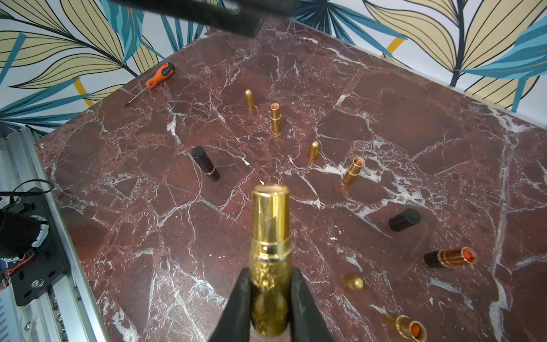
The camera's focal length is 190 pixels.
distance camera point x=310, y=65
[cm]
Answer: 47.8
distance camera point x=394, y=87
[cm]
Answer: 42.0
distance camera point x=87, y=137
[cm]
Answer: 44.2
distance camera point x=302, y=69
[cm]
Answer: 47.5
distance camera point x=141, y=212
[cm]
Answer: 34.5
distance camera point x=302, y=190
[cm]
Answer: 33.4
If I drew a straight line from point x=394, y=87 to point x=310, y=65, how long would it be, in cm?
Answer: 19.5
From the camera, how far is point x=372, y=244, in cm?
Answer: 28.6
